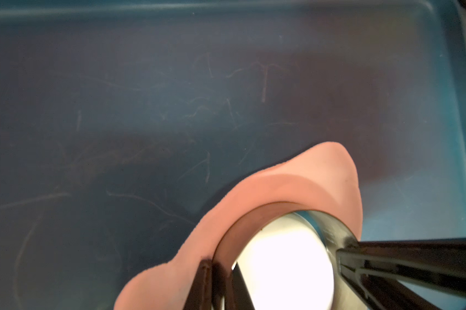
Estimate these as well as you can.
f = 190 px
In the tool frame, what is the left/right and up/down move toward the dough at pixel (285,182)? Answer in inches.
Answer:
right 1.6, then up 1.1
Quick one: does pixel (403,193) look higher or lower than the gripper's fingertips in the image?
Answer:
higher
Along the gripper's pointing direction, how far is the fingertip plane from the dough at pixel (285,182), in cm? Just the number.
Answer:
3.2
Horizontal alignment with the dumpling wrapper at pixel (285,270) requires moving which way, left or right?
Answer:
right
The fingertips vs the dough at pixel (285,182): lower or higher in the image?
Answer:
lower
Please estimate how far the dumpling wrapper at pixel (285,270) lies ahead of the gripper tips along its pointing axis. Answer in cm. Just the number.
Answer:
0.6
